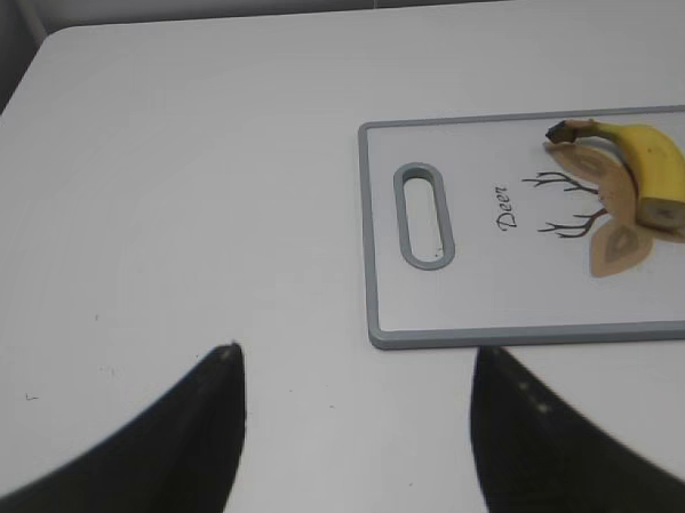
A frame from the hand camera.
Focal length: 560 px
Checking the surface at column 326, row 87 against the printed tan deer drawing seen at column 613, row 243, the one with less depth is the printed tan deer drawing seen at column 613, row 243.
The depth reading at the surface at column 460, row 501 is three hundred seventeen millimetres.
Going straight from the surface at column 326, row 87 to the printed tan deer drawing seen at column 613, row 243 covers three hundred three millimetres.
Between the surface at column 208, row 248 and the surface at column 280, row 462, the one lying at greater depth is the surface at column 208, row 248.
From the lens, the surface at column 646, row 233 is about four hundred fourteen millimetres away.
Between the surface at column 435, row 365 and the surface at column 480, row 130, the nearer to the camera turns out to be the surface at column 435, row 365.
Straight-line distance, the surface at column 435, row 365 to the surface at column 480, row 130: two hundred thirty-one millimetres.
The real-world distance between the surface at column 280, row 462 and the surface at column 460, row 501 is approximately one hundred four millimetres.
